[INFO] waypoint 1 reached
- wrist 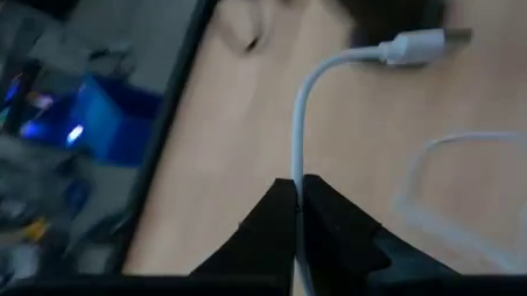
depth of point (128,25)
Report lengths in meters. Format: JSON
{"result_m": 2.46}

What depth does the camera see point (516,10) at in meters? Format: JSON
{"result_m": 0.30}

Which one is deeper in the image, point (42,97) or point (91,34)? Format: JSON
{"result": "point (91,34)"}

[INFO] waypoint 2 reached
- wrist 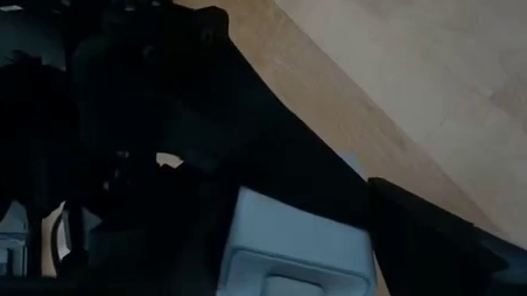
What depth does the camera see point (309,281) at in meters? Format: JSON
{"result_m": 0.08}

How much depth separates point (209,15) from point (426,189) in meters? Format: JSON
{"result_m": 0.09}

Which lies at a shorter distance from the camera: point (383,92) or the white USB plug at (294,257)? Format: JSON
{"result": "white USB plug at (294,257)"}

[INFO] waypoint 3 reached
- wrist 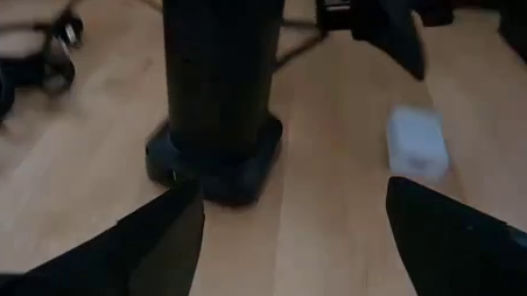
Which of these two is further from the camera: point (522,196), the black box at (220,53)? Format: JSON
{"result": "point (522,196)"}

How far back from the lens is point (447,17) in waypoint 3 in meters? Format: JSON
{"result_m": 0.28}

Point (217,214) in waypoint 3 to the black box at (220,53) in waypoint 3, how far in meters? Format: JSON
{"result_m": 0.10}

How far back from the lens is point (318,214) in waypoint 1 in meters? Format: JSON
{"result_m": 0.08}

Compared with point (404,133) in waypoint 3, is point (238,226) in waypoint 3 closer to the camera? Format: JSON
{"result": true}

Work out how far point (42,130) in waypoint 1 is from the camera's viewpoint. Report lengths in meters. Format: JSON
{"result_m": 2.15}

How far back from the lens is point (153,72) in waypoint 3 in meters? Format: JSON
{"result_m": 0.33}

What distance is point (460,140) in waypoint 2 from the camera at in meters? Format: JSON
{"result_m": 0.20}

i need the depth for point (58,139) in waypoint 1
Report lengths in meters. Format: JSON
{"result_m": 2.20}

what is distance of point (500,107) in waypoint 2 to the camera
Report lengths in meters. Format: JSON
{"result_m": 0.19}

